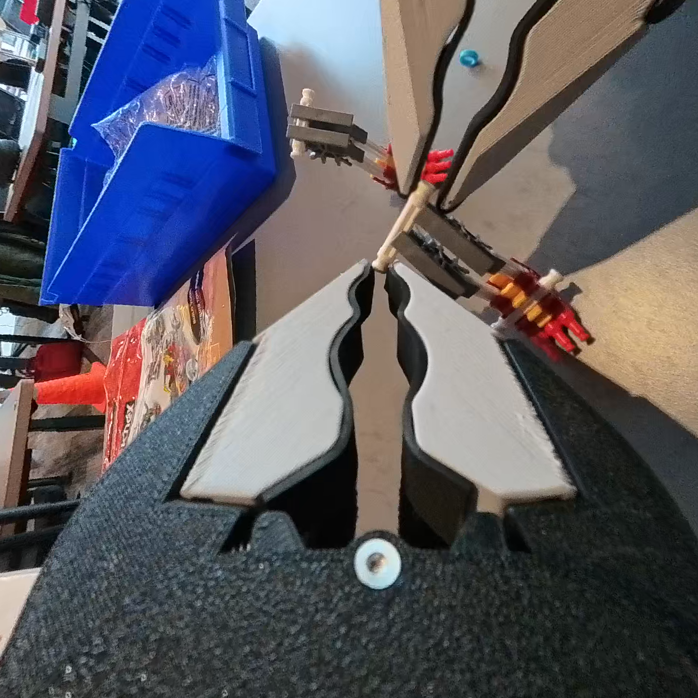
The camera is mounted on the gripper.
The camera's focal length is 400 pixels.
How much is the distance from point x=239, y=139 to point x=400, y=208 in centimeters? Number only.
13.9
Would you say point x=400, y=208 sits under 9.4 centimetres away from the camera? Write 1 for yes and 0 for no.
0
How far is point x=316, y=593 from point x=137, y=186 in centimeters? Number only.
32.5
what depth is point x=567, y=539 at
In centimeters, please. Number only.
5.8
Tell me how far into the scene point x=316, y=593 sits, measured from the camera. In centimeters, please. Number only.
5.3
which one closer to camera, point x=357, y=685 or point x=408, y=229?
point x=357, y=685
